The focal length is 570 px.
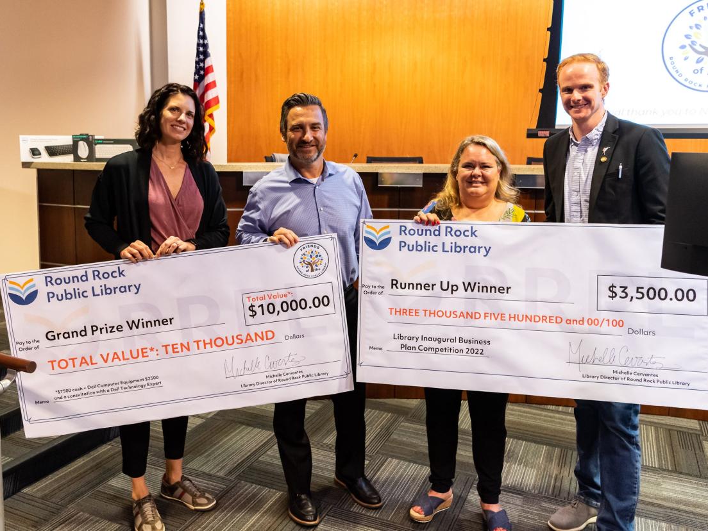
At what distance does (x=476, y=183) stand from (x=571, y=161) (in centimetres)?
35

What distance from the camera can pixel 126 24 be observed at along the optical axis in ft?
21.0

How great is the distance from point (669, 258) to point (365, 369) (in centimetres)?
117

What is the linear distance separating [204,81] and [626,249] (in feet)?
17.3

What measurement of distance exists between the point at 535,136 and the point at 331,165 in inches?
117

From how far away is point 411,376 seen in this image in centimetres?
205

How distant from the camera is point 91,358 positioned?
1950mm

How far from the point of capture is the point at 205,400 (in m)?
2.04

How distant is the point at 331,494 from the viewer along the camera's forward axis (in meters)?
2.39

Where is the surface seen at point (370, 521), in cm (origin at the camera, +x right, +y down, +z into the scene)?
(6, 98, 219)

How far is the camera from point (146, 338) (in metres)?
1.99

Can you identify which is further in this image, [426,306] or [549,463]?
[549,463]

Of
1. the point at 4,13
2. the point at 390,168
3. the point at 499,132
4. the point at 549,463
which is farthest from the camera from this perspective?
the point at 499,132

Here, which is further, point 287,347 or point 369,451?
point 369,451

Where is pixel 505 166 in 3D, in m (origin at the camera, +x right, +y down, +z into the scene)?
(0.54, -0.35, 2.03)

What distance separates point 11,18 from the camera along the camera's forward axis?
5.16 metres

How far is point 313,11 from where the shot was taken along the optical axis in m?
6.42

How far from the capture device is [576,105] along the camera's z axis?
6.21ft

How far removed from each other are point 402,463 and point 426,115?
4.59 metres

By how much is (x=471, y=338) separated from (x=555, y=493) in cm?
94

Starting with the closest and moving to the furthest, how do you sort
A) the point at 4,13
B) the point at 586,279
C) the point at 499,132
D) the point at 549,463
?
the point at 586,279
the point at 549,463
the point at 4,13
the point at 499,132

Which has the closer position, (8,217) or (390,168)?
(390,168)

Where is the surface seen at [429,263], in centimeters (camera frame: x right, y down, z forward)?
(27, -1, 202)
